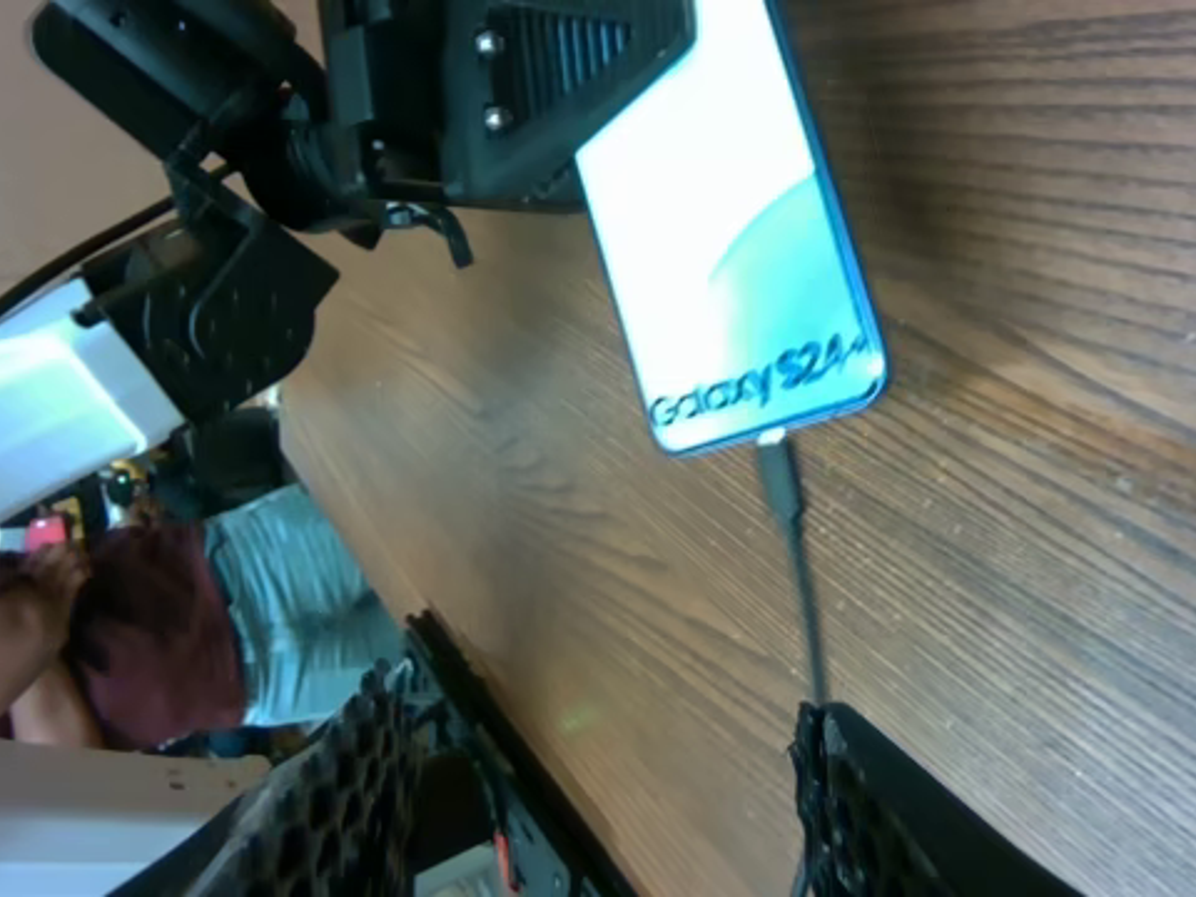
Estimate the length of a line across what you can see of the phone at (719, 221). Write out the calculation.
True size ≈ 9.5 cm
Opposite edges: (675, 66), (778, 427)
Size in pixels = √((778 − 675)² + (427 − 66)²) = 375 px
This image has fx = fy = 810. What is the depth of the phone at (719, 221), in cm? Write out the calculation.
Distance = focal length × true size / size in pixels = 810 × 9.5 / 375 = 20.5 cm
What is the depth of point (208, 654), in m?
1.094
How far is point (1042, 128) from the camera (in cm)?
22.2
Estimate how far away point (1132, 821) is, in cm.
23.1
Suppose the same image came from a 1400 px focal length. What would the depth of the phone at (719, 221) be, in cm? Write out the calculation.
Distance = focal length × true size / size in pixels = 1400 × 9.5 / 375 = 35.5 cm
